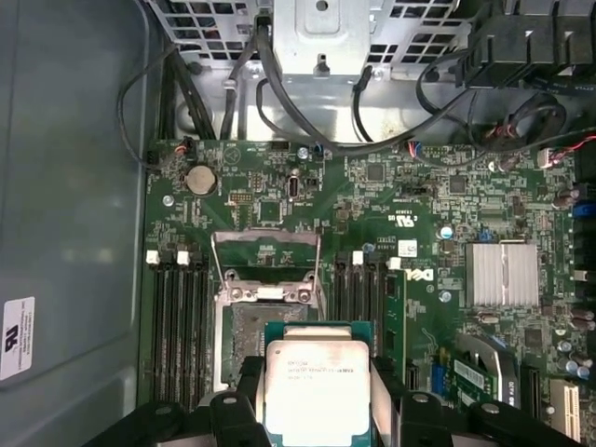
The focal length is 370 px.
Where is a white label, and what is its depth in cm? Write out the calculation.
Location: (16, 338)
Edge pixels: (15, 374), (19, 299)
Apparent size = sqrt((19 - 15)^2 + (374 - 299)^2) = 75 px
Real size ≈ 3.0 cm
Distance = focal length * real size / apparent size = 370 * 3.0 / 75 = 14.8 cm
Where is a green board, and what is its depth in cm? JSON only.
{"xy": [438, 214], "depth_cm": 25.9}
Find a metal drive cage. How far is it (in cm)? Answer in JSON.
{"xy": [321, 32], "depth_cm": 18.3}
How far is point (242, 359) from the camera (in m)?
0.25
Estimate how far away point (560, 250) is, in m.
0.26
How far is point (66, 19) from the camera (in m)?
0.17
